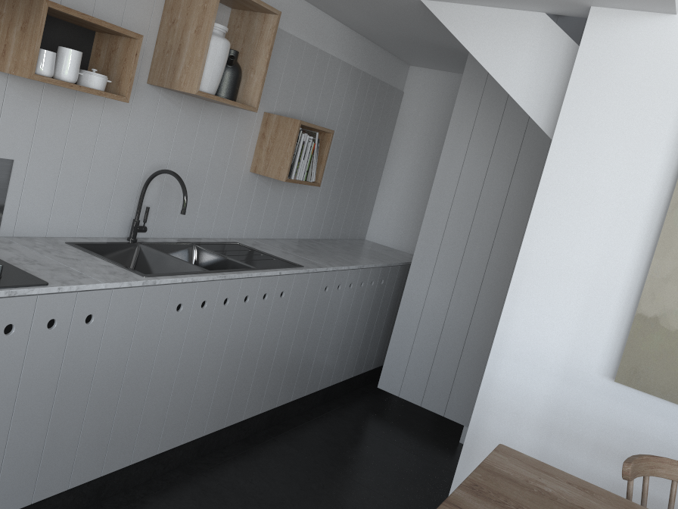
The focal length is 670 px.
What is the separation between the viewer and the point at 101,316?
2.26m

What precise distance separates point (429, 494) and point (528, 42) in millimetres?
2170

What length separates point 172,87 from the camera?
279 cm

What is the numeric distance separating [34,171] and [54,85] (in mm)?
337

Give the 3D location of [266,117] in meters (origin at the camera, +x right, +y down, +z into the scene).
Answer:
(-0.40, -0.76, 3.67)

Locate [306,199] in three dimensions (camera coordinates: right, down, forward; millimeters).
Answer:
(-213, -361, 4375)

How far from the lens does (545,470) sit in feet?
5.48

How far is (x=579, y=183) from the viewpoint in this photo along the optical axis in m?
2.66

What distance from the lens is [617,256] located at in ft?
8.53

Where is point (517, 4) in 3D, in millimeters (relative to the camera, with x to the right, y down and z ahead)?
(754, -1057, 2831)

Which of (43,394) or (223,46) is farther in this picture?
(223,46)

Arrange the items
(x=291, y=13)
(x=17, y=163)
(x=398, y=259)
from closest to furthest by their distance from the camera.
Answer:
(x=17, y=163) → (x=291, y=13) → (x=398, y=259)

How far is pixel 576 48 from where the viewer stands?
280cm

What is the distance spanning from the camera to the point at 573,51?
9.22 feet

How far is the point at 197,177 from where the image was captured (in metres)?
3.35

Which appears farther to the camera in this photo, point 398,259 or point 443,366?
point 398,259

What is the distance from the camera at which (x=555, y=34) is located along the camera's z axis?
9.32 feet

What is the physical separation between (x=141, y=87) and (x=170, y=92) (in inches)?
7.4

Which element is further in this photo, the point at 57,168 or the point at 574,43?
the point at 574,43

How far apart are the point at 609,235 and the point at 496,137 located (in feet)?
5.02

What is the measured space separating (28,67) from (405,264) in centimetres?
304

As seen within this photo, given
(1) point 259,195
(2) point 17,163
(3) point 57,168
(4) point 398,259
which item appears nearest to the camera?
(2) point 17,163

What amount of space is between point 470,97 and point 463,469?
7.26ft
